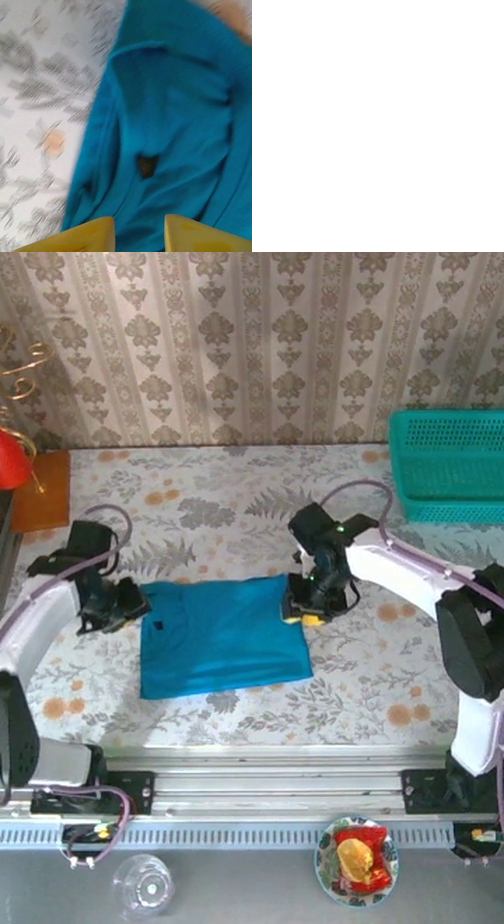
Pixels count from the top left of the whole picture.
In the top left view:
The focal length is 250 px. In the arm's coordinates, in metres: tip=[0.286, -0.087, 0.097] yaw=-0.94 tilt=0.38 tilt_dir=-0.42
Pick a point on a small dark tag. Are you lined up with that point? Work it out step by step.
Small dark tag: pixel (146, 166)
Going straight down, the gripper lands at: (102, 164)
Gap right in the picture ≈ 0.026 m
Gap up in the picture ≈ -0.002 m
Picture right, in the arm's axes = (cos(yaw), sin(yaw)) = (cos(-0.94), sin(-0.94)) = (0.590, -0.808)
Picture up, in the arm's axes = (-sin(yaw), cos(yaw)) = (0.808, 0.590)
Move = gap right · picture right + gap up · picture up = 0.026 · (0.590, -0.808) + (-0.002) · (0.808, 0.590) = (0.014, -0.022) m
Target = tip + move = (0.286, -0.087) + (0.014, -0.022) = (0.300, -0.109) m
Length of the move = √(0.014² + (-0.022)²) = 0.026 m
Lined up (within 0.02 m)? 0.026 ≥ 0.02, so no
